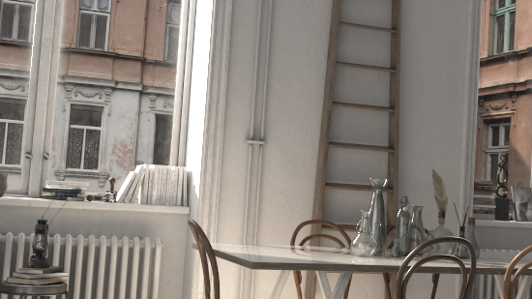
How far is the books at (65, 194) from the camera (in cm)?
509.0
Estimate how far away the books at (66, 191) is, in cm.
509.2
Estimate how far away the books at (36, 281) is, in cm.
449.7
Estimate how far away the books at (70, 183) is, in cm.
511.1
